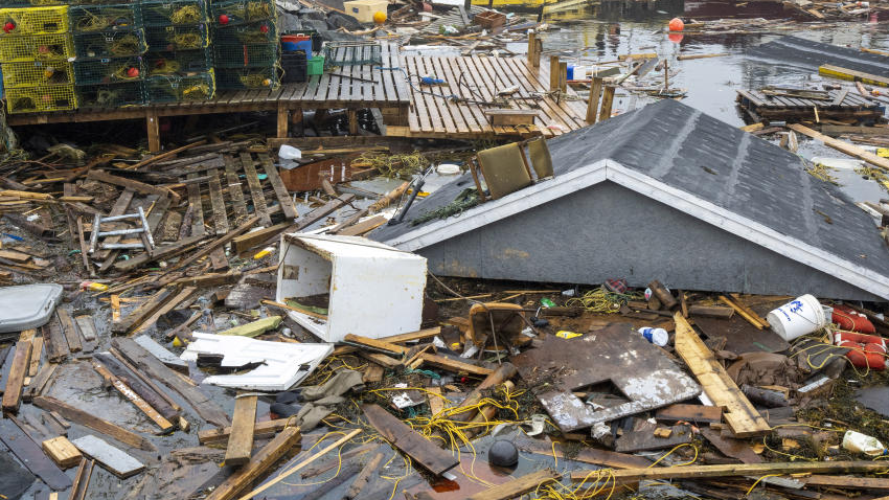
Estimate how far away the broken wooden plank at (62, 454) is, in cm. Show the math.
Endpoints: (49, 438), (76, 466)
Real size ≈ 23.3 cm
Apparent size = sqrt((76 - 49)^2 + (466 - 438)^2) = 39 px
Focal length ≈ 820 px
Depth = focal length * real size / apparent size = 820 * 23.3 / 39 = 489.9 cm
